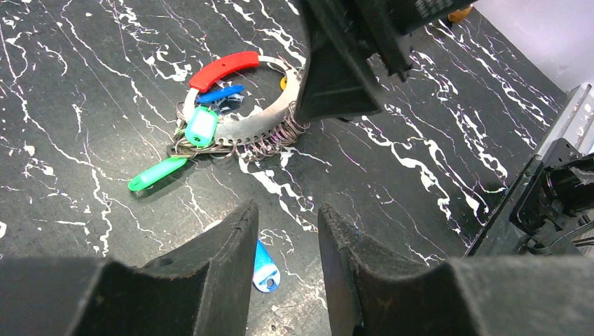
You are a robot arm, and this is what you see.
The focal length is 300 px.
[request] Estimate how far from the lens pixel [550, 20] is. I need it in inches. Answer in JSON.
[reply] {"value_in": 20.4}
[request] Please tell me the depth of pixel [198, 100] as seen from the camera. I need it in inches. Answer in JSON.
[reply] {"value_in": 11.0}
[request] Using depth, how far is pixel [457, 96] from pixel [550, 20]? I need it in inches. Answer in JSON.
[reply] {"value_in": 11.4}
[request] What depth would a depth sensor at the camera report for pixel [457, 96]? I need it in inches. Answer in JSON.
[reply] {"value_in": 16.2}
